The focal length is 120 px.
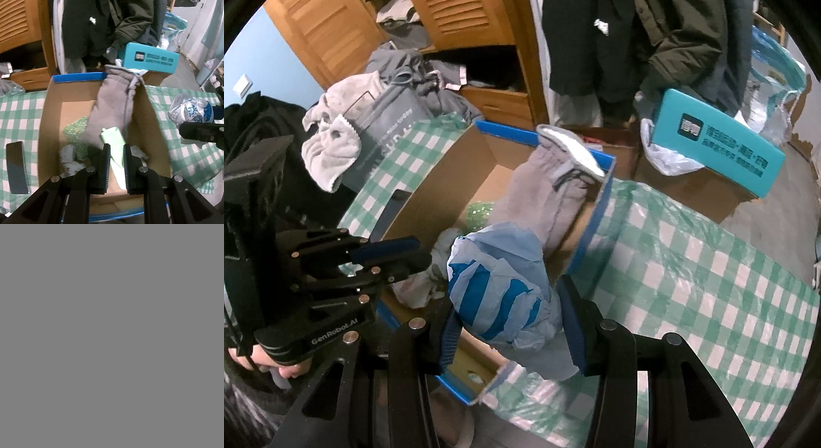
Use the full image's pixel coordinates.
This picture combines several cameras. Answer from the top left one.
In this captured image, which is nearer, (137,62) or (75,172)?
(75,172)

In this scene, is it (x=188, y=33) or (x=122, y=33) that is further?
(x=188, y=33)

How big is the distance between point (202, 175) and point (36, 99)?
62.7 cm

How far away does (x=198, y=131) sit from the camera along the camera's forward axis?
0.286 feet

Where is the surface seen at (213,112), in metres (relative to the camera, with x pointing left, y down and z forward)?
(-0.133, -0.002, 0.107)

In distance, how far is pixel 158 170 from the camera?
0.660ft

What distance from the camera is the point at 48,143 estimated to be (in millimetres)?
214

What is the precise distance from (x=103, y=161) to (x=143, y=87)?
21.4 cm

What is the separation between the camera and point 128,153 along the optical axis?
0.324 feet

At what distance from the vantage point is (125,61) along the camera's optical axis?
0.520 metres

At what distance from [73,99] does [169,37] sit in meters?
0.612

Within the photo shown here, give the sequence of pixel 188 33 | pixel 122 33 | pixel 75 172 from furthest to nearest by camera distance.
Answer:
1. pixel 188 33
2. pixel 122 33
3. pixel 75 172

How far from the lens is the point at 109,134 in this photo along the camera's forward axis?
0.243 meters

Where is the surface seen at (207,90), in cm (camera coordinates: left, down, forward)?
(-120.4, -29.5, 107.6)

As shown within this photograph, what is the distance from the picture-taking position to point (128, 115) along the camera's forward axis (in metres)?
0.270

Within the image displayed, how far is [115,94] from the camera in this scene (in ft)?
0.785

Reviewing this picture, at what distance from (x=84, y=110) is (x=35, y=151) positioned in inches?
7.73
